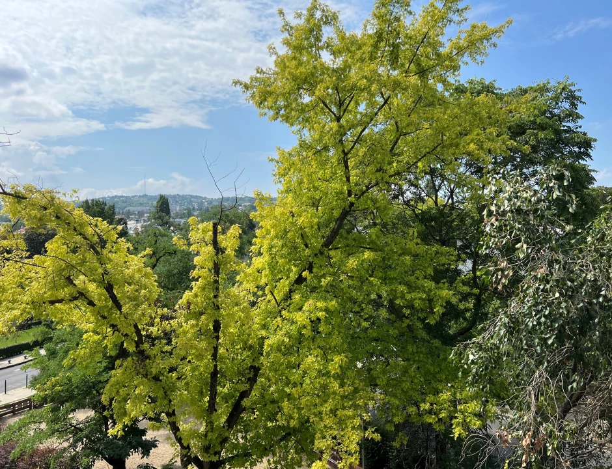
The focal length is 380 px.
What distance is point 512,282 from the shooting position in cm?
676

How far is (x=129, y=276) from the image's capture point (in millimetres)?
7035

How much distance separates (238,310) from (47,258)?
3.53 meters

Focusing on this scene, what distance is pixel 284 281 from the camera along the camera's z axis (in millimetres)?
9414

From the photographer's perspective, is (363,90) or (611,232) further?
(363,90)

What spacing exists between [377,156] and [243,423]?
7.16m

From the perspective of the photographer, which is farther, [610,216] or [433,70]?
[433,70]

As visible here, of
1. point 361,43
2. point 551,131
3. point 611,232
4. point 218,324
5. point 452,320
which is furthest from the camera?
point 551,131

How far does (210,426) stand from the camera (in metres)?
7.80

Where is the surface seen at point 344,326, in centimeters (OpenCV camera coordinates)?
(92, 218, 904)

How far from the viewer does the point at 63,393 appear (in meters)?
9.97

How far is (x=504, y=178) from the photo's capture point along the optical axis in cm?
563

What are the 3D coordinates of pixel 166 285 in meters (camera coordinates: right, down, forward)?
(-6.64, 2.44, 18.12)

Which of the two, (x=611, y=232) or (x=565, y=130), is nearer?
(x=611, y=232)

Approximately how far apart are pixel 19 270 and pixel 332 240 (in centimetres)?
664

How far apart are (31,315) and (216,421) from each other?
406cm

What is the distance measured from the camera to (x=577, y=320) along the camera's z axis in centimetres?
438

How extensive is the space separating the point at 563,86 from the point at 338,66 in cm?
1112

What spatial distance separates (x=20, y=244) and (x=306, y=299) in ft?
18.2

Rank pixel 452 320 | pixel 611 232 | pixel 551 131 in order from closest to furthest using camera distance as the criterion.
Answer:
1. pixel 611 232
2. pixel 452 320
3. pixel 551 131

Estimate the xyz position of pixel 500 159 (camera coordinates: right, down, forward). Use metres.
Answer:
(7.01, -2.71, 13.68)

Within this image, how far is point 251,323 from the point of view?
8672mm

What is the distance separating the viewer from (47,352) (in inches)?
463
